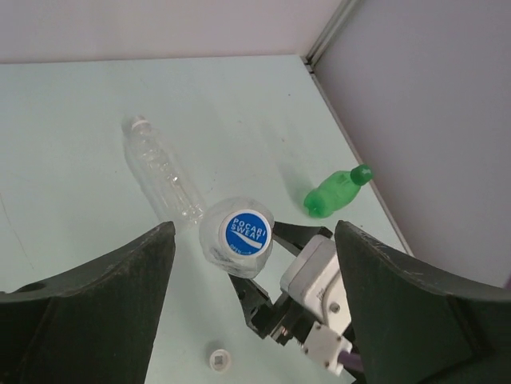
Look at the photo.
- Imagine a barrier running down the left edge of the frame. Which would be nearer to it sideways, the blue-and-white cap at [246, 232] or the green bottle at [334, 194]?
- the blue-and-white cap
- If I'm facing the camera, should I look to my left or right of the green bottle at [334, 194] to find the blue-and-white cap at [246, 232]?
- right
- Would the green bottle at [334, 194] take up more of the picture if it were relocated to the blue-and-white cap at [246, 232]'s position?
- yes
